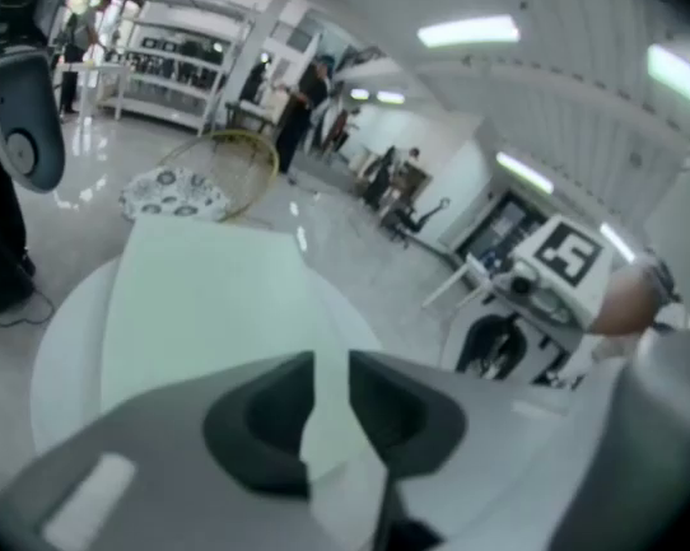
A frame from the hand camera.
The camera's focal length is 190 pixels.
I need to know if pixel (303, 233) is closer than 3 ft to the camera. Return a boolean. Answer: False
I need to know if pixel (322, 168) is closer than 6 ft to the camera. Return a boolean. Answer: False
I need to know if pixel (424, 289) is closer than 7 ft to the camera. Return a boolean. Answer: False
